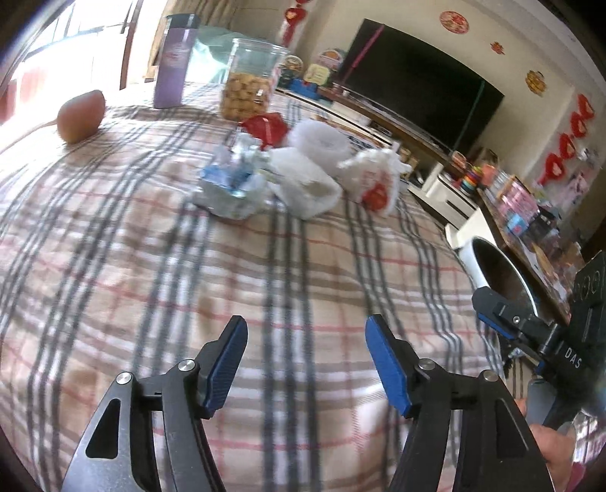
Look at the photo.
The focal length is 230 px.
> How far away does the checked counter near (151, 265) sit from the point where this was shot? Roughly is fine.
about 132 mm
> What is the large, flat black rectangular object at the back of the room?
A television
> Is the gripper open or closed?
Open
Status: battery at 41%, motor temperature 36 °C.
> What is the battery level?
41%
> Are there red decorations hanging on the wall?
Yes, there are
